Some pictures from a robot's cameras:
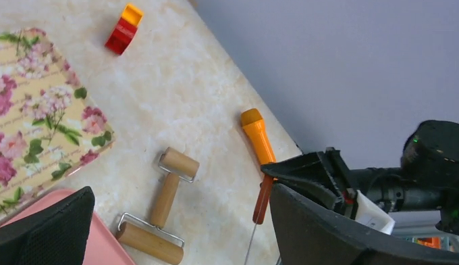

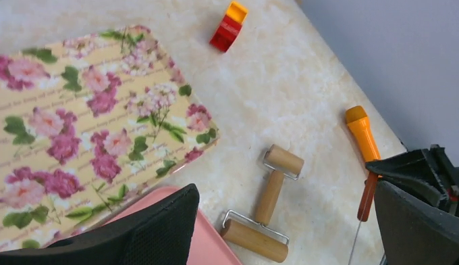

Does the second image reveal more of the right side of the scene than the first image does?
No.
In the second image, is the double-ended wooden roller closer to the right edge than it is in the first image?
Yes.
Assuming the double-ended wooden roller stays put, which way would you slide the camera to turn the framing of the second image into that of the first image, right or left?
Right.
